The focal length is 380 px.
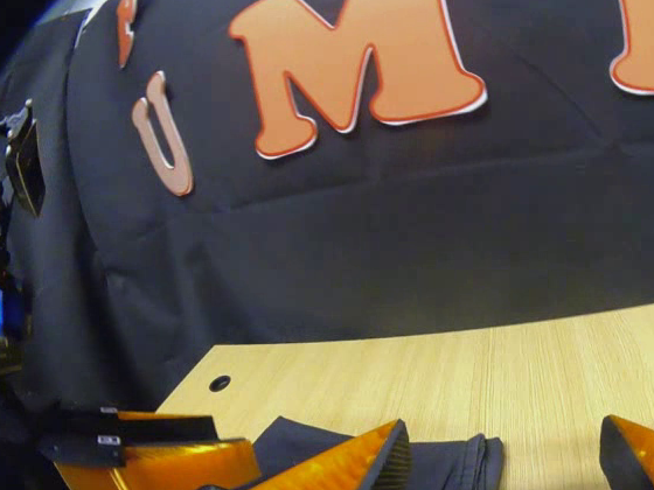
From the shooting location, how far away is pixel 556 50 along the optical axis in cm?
32.3

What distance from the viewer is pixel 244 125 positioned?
58.0cm

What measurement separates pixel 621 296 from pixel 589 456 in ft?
1.01

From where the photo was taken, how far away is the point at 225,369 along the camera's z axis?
2.619 feet

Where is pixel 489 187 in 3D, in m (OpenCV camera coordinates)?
(0.204, -0.087, 0.442)

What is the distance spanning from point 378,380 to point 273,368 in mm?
263

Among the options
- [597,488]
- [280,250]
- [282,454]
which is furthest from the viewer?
[280,250]

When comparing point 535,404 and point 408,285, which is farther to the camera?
point 408,285

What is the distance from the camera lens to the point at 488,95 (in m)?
0.39

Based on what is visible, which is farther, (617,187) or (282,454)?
(282,454)

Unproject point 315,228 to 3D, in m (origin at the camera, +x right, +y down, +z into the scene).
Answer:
(-0.019, -0.030, 0.605)

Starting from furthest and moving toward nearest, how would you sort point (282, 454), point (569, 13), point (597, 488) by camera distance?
point (282, 454), point (569, 13), point (597, 488)

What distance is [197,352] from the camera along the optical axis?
101.8 cm

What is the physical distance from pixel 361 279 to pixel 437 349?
0.18m

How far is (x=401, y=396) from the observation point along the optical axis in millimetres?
488

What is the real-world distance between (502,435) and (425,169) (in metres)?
0.39

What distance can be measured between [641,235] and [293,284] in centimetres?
58.8

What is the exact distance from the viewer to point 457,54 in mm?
380

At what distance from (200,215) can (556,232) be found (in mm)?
650

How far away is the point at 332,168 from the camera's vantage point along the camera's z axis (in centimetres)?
53.7

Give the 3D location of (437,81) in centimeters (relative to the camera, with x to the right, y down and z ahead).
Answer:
(11.4, -22.9, 40.6)

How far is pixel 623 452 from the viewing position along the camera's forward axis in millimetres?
82

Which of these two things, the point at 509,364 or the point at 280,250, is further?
the point at 280,250
